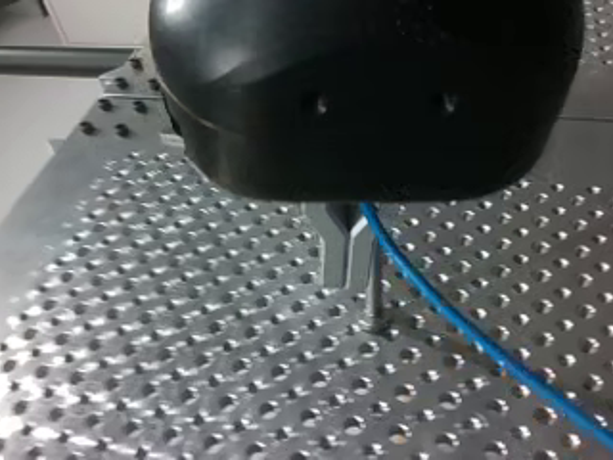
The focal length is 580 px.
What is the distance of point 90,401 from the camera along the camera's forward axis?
11.04 inches

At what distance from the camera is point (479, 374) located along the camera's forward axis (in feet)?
0.885

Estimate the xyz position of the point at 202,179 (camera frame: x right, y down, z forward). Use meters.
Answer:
(-0.070, -0.034, 0.389)

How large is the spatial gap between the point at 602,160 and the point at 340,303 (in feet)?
0.627

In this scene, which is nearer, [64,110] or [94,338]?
[94,338]

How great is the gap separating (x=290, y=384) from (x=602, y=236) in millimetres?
188

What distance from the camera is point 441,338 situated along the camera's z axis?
285mm

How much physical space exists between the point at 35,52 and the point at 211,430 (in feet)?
1.616

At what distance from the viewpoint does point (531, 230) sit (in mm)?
327

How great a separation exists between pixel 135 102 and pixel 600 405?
0.375 m

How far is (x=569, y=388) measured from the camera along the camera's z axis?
261 millimetres

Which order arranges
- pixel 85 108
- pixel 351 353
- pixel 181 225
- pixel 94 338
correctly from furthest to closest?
pixel 85 108 > pixel 181 225 > pixel 94 338 > pixel 351 353

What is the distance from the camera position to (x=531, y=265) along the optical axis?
310mm

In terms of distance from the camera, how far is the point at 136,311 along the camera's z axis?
1.038ft

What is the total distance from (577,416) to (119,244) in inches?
10.30

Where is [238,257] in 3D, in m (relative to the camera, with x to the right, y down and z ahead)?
(-0.039, 0.016, 0.336)

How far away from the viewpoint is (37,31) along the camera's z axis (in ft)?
6.878

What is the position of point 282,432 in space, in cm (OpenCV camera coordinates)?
(-1.1, 9.1, 26.0)

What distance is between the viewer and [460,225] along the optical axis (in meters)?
0.335

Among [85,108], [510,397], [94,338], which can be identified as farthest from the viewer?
[85,108]

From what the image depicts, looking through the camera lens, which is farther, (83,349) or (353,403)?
(83,349)

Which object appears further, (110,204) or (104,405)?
(110,204)
